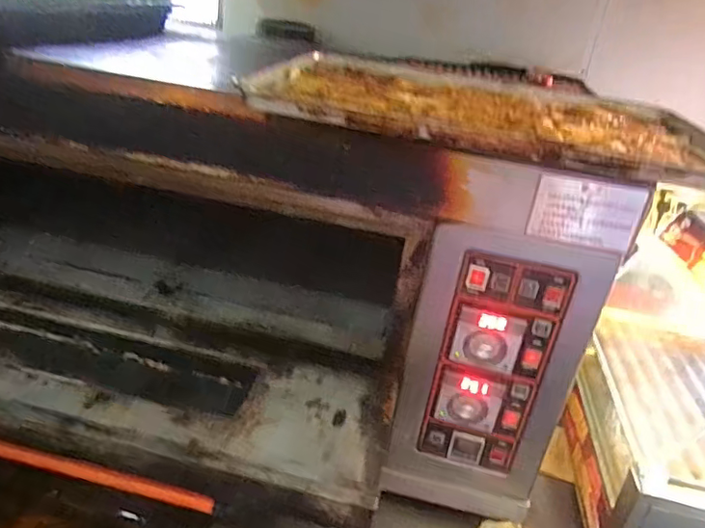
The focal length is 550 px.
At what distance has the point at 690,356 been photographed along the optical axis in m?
1.114

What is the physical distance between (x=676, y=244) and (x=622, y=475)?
1.582 ft

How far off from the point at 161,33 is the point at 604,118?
1028 mm

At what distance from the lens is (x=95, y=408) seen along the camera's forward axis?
0.730 metres

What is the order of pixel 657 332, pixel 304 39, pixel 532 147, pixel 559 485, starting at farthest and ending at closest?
pixel 304 39 > pixel 657 332 > pixel 559 485 > pixel 532 147

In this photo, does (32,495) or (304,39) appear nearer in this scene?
(32,495)

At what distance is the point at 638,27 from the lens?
137.7 centimetres

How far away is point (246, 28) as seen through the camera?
1637mm

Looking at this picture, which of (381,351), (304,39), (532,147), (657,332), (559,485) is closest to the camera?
(532,147)

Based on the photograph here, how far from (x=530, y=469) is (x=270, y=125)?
0.657 meters

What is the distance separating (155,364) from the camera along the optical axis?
2.894 feet

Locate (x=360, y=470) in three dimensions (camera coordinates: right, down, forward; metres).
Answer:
(0.010, 0.257, 0.684)

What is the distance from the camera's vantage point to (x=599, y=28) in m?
1.386

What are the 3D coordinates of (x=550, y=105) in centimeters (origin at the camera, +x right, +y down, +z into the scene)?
(30.7, -24.6, 85.5)

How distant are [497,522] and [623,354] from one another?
44.4cm

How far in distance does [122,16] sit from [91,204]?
0.412 meters

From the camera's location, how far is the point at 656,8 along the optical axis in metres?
1.347

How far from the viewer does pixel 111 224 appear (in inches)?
48.02

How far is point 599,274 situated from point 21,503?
0.837m

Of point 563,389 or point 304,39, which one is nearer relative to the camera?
point 563,389

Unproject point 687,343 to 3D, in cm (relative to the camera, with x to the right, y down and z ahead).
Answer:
(69.6, 16.5, 114.5)

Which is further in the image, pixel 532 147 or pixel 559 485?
pixel 559 485

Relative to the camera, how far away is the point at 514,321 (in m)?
0.769
